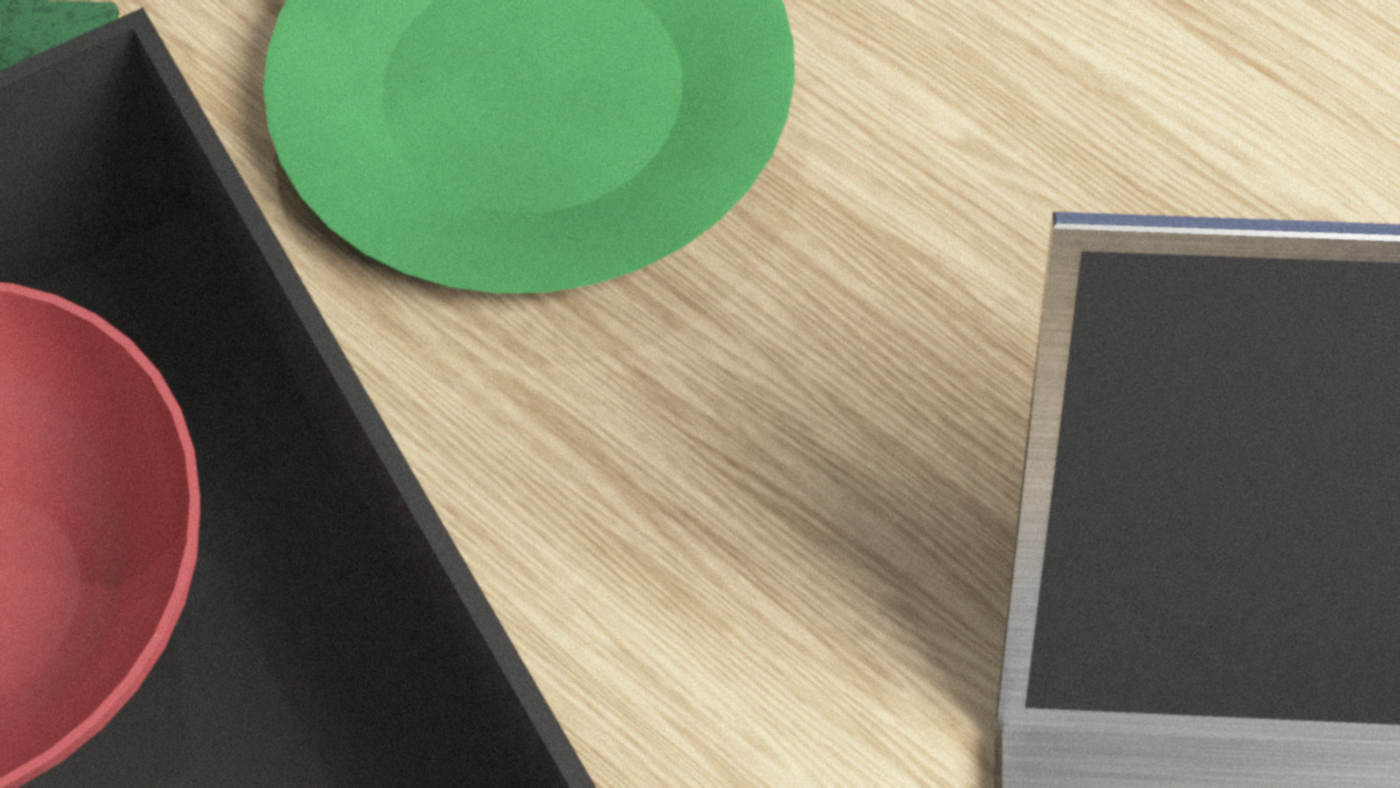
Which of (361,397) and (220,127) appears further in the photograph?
(220,127)

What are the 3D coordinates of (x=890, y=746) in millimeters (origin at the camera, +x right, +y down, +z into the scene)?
(67, 125, 892)

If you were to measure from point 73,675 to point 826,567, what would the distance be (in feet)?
0.893

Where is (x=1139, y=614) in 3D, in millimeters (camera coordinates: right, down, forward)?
(147, 74, 842)

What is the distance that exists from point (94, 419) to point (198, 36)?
25.1 centimetres

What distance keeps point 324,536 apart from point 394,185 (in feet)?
0.501

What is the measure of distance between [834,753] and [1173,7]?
35.9cm

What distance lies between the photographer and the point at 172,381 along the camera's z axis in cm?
96.6

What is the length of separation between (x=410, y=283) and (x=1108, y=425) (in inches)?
12.55

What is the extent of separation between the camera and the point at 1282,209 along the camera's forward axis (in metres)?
0.996

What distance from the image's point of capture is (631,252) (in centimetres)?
97.4

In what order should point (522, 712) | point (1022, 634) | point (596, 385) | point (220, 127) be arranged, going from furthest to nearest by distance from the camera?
1. point (220, 127)
2. point (596, 385)
3. point (1022, 634)
4. point (522, 712)

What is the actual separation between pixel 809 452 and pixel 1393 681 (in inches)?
8.99

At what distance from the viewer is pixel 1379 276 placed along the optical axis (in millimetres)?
743

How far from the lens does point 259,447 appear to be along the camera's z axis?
3.122ft

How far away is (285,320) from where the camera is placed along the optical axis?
892mm

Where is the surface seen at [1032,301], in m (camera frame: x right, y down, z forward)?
(0.129, -0.036, 0.978)

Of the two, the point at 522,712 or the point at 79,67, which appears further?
the point at 79,67

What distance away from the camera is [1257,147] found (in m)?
1.011

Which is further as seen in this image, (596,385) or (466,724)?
(596,385)

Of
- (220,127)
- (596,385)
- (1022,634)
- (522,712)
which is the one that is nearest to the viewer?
(522,712)

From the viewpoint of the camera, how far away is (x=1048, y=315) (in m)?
0.761

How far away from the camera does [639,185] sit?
3.284ft
